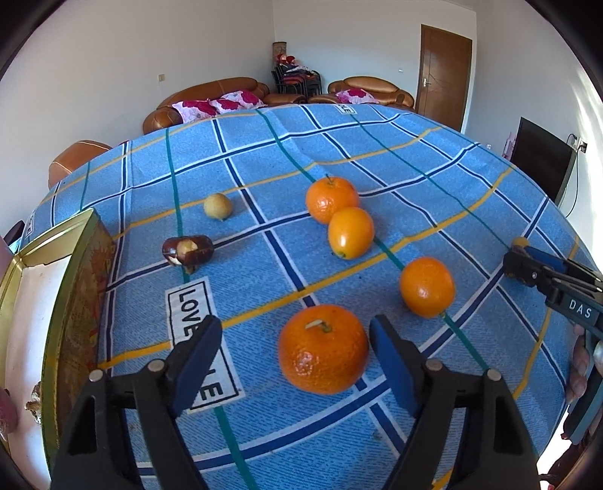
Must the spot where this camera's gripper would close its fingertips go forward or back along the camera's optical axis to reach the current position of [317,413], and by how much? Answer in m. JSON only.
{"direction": "back", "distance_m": 0.029}

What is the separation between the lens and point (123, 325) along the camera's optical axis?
13.6cm

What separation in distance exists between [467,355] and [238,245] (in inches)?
7.79

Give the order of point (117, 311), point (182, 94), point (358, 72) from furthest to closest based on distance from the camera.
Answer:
point (358, 72) → point (182, 94) → point (117, 311)

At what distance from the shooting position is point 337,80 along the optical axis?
306.5 cm

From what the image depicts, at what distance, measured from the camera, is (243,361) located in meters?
0.124

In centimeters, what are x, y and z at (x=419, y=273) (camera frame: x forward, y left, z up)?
(12.9, -7.8, -0.9)

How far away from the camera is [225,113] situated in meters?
0.309

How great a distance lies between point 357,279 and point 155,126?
2.576m

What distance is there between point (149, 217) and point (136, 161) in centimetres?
12.8

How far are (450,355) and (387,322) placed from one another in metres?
0.071

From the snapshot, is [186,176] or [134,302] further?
[186,176]

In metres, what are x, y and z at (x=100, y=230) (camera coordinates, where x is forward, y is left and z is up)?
(0.169, 0.195, 0.027)

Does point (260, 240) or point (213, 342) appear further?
point (260, 240)

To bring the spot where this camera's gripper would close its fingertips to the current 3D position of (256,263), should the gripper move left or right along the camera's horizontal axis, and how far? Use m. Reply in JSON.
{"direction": "left", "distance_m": 0.029}

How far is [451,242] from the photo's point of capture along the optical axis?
0.187 metres

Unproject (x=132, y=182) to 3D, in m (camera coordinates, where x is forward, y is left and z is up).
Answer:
(0.254, 0.230, 0.106)

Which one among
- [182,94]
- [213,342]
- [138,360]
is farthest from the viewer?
[182,94]

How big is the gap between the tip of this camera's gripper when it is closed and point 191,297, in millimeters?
80

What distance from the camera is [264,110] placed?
12.92 inches

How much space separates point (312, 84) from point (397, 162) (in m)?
3.888

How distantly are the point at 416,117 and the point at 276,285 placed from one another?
1.440 feet

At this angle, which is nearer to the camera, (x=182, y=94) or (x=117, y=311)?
(x=117, y=311)

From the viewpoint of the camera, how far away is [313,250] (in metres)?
0.184

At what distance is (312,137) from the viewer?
1.042ft

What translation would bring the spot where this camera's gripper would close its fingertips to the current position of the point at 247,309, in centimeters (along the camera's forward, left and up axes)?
(1.8, 3.2, 0.1)

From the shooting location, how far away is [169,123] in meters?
1.781
